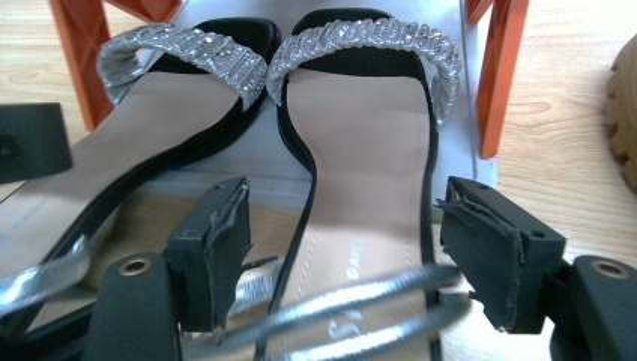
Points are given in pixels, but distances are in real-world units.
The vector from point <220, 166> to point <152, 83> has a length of 3.0 inches.
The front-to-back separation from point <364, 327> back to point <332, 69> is 3.8 inches.
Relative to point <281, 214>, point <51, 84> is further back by 3.6 inches.
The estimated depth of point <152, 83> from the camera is 8.1 inches.
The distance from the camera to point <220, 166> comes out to 7.2 inches.
